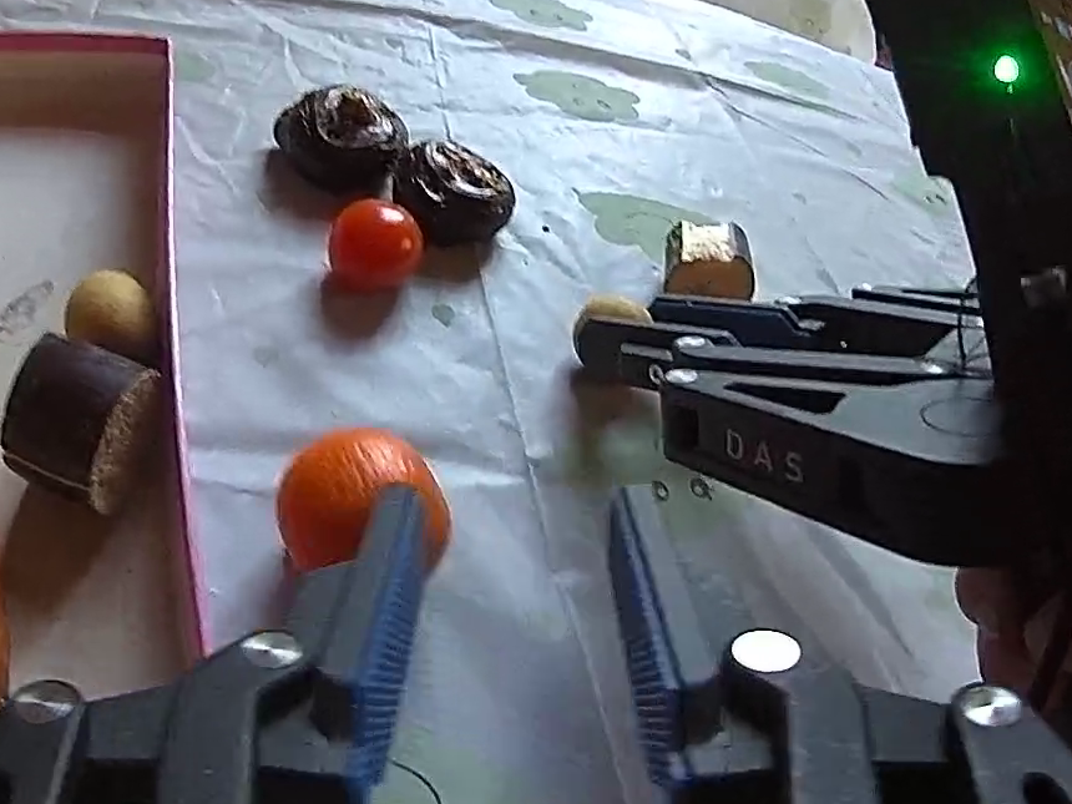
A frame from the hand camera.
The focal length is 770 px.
To bring the small yellow fruit at pixel column 112, row 311 horizontally closer to the red tomato at pixel column 377, row 237, is moving it leftward in the image the wrong way?
=> Yes
To slide the small yellow fruit at pixel column 112, row 311 toward the red tomato at pixel column 377, row 237, which way do I push it, right or left, from the camera's view?
=> Right
If the orange at pixel column 328, row 490 were pushed to the left in the image, would it end up nearer the photo's centre?
=> No
